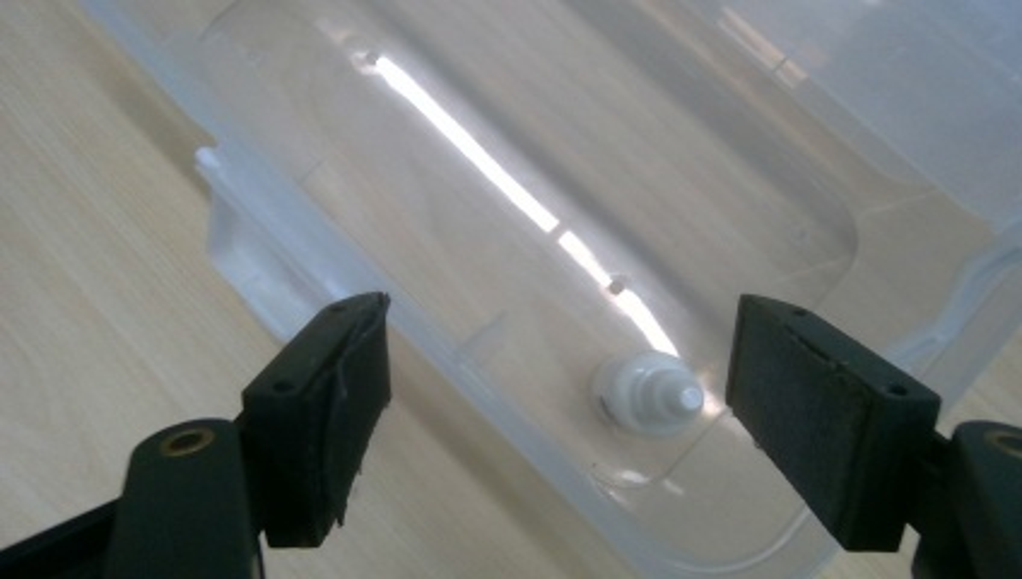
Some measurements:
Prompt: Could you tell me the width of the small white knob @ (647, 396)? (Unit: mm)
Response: 41 mm

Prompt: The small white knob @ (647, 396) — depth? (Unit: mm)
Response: Somewhere near 236 mm.

